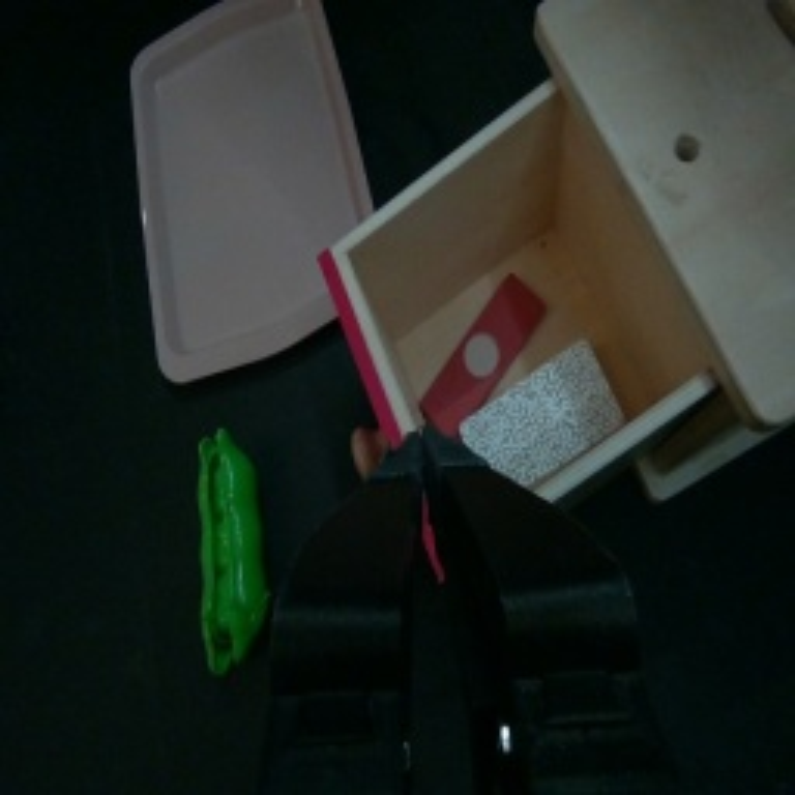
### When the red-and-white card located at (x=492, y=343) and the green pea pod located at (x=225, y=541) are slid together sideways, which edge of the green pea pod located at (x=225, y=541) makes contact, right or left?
right

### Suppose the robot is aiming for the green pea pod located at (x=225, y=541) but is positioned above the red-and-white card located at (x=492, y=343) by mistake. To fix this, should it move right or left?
left

